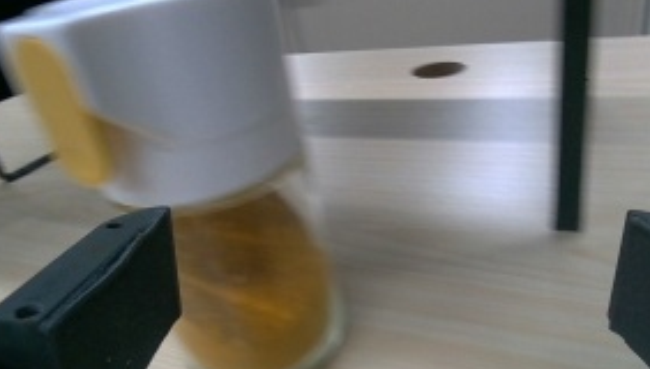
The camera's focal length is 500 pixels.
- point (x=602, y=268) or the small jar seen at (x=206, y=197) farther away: point (x=602, y=268)
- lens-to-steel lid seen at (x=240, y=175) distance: not found
